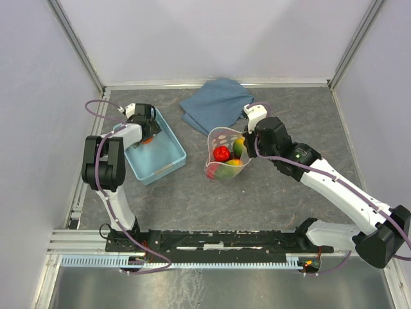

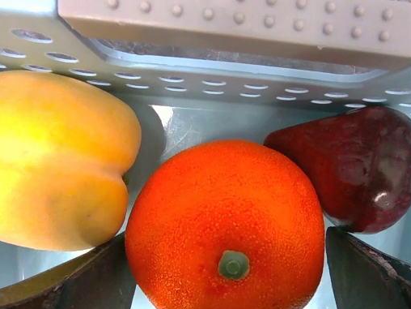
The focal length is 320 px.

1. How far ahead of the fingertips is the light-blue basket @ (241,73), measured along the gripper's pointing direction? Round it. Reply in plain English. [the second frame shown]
Depth-wise, along the approach, the light-blue basket @ (241,73) lies in front of the fingers by 0.01 m.
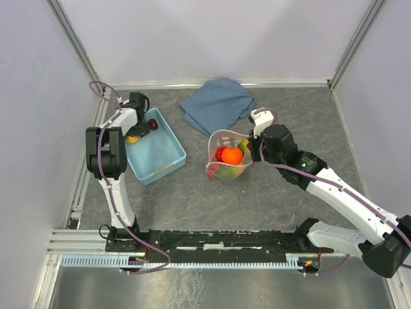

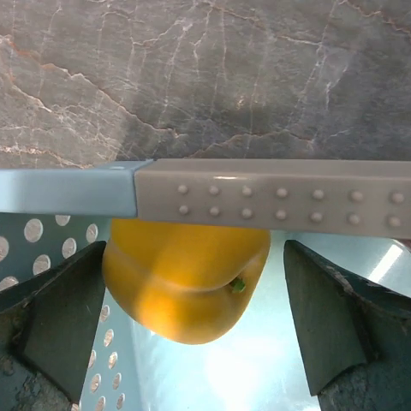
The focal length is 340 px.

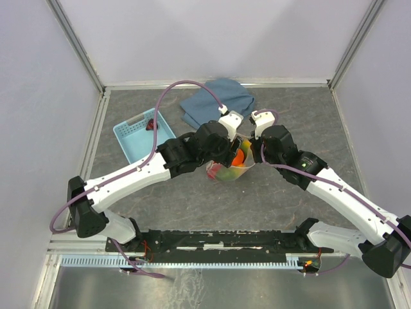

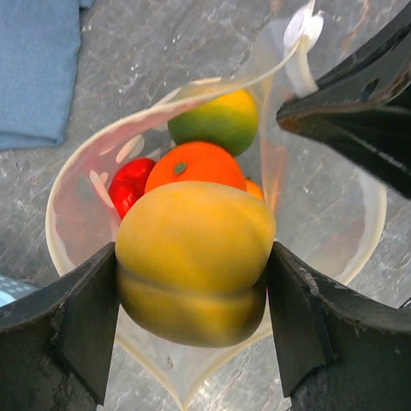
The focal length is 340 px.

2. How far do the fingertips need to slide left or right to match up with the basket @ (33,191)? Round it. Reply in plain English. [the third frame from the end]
Compared with the fingertips, the basket @ (33,191) sits off to the side by 0.04 m to the left.
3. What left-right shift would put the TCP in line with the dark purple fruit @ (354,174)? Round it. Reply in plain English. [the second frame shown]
Measured left/right from the fingertips, the dark purple fruit @ (354,174) sits 0.04 m to the right.
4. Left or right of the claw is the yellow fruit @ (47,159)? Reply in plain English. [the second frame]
Compared with the jaws, the yellow fruit @ (47,159) is off to the left.
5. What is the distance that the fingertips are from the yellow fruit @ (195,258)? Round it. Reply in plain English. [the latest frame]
The distance separating the yellow fruit @ (195,258) from the fingertips is 0.04 m.
